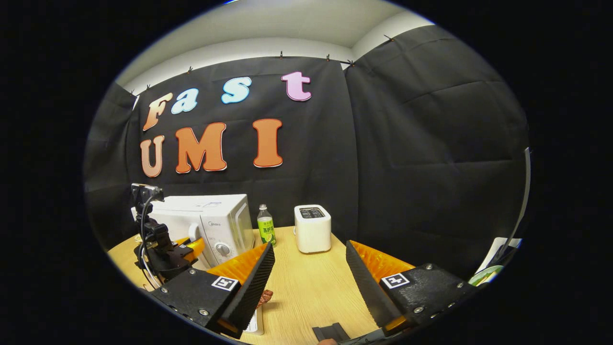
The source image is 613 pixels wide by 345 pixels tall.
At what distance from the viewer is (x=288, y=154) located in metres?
0.827

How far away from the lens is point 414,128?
0.587 m

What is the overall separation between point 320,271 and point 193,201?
492 millimetres

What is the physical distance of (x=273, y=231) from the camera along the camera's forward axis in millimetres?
576

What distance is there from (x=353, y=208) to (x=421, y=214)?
44.8 centimetres

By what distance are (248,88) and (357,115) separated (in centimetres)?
74.4

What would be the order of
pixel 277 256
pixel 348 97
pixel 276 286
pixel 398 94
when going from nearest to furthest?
pixel 276 286
pixel 277 256
pixel 398 94
pixel 348 97

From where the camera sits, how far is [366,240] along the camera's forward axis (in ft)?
2.839

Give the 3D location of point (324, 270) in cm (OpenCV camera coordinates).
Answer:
(5.4, 33.3, 38.9)

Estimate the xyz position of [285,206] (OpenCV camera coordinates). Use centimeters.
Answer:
(-12.5, 19.3, 83.2)

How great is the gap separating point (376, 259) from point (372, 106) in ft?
3.225

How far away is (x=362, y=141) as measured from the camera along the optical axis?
923 mm

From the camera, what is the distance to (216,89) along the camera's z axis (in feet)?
2.266

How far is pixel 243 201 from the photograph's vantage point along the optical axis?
51.6cm

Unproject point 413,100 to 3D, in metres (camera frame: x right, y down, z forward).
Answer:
(0.545, -0.442, 0.556)

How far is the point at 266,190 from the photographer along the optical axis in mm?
803

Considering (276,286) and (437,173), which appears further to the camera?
(437,173)

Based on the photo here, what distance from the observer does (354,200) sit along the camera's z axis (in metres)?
0.933

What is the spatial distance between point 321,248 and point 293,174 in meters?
0.474

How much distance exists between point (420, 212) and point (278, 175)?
0.770 metres

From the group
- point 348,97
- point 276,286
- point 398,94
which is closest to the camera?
point 276,286

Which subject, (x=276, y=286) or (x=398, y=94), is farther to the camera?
(x=398, y=94)

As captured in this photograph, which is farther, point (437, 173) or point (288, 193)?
point (288, 193)
